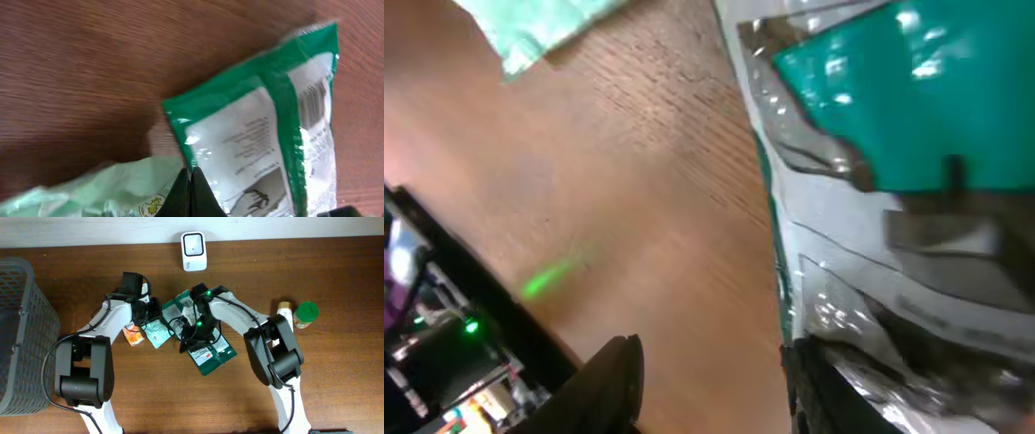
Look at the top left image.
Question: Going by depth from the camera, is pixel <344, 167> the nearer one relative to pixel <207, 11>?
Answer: nope

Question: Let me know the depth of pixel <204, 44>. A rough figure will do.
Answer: 116 mm

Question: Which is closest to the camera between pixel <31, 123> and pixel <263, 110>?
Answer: pixel <31, 123>

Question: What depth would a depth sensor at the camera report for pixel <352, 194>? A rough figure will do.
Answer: 240 mm

